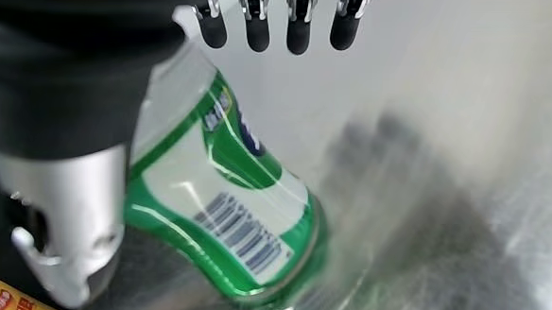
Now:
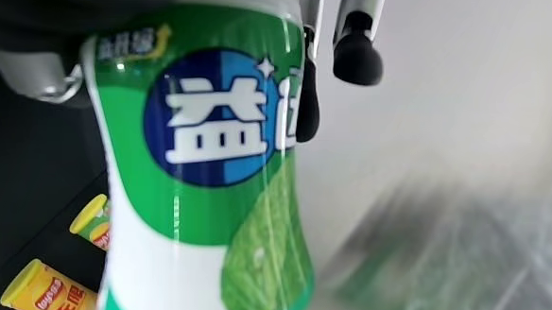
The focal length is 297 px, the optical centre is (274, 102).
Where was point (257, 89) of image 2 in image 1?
moved
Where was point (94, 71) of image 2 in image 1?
moved
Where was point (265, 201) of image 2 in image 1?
moved
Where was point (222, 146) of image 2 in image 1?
moved
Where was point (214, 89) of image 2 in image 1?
moved
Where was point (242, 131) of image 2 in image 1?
moved
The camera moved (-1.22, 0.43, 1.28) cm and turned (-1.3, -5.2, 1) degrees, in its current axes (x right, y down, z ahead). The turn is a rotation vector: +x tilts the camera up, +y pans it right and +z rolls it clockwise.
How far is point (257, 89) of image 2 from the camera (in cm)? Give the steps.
Same point in image 1: it moved, so can't triangulate
Depth ≈ 6.4 cm
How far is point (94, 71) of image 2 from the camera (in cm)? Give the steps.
Same point in image 1: it moved, so can't triangulate
Depth ≈ 6.1 cm
